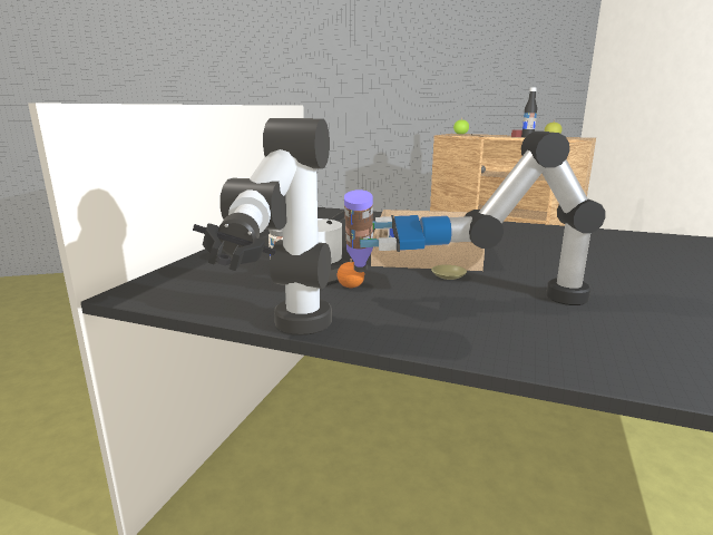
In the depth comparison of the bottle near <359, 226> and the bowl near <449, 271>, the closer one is the bottle.
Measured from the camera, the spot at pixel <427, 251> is 126.0 cm away.
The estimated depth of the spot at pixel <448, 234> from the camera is 97.2 cm.
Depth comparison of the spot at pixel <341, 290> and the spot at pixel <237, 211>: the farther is the spot at pixel <341, 290>.
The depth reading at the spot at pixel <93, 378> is 111.0 cm.
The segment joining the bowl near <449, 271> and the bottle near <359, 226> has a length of 38.4 cm.
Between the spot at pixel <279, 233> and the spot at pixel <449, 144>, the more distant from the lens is the spot at pixel <449, 144>.
